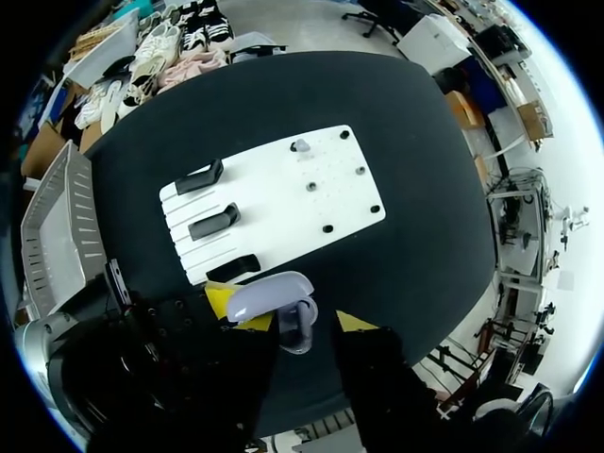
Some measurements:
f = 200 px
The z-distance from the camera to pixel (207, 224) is 0.21 metres.
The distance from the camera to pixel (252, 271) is 0.22 metres.
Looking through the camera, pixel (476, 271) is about 0.37 metres away.
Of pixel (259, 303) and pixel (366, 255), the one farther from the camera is pixel (366, 255).
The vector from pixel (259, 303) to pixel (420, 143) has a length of 0.40 metres.
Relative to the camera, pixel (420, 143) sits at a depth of 0.32 metres.
